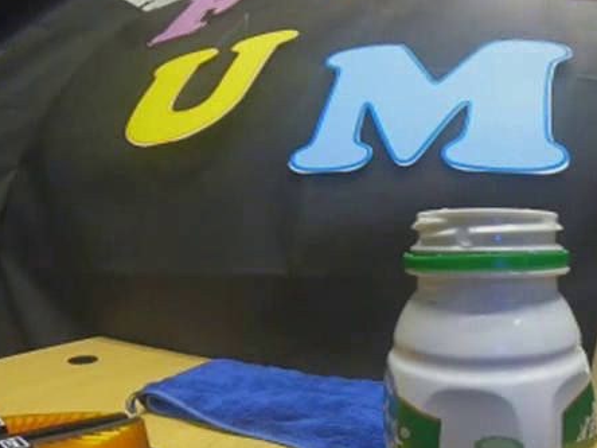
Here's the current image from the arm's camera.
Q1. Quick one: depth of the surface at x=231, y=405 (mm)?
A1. 351 millimeters

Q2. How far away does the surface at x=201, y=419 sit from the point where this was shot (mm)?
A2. 342 millimeters

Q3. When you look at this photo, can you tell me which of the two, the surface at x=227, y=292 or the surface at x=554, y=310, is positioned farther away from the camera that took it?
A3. the surface at x=227, y=292

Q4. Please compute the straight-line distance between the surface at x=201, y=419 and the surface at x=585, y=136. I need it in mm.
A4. 551 millimeters

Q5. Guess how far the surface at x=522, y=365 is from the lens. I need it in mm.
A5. 74 millimeters

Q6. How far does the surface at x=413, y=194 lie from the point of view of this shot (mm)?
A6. 484 millimeters

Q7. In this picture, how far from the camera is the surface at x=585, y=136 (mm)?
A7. 398 millimeters

